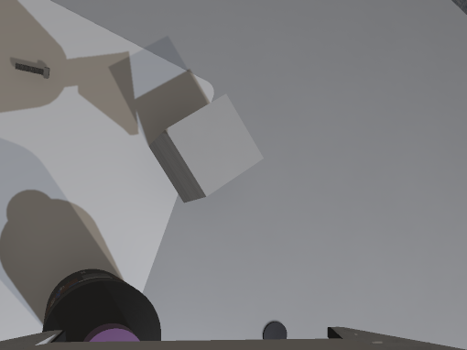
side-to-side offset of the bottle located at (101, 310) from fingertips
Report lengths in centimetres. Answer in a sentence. The lateral move that lines the hand up with the bottle located at (101, 310) is 5.1 centimetres to the left.
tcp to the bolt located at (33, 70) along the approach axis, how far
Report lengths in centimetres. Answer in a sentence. The approach depth from the fingertips to the bolt located at (33, 70) is about 15.7 centimetres.
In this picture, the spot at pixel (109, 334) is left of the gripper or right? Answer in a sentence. Aligning the TCP with the spot at pixel (109, 334) requires a shift to the left.
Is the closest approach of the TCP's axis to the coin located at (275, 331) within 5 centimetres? No.
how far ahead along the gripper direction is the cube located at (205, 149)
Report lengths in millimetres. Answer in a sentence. The fingertips would draw level with the cube located at (205, 149) after a forward move of 141 millimetres.
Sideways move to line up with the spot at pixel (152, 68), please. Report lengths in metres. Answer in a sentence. The side offset from the fingertips to the spot at pixel (152, 68) works out to 0.037 metres to the left.
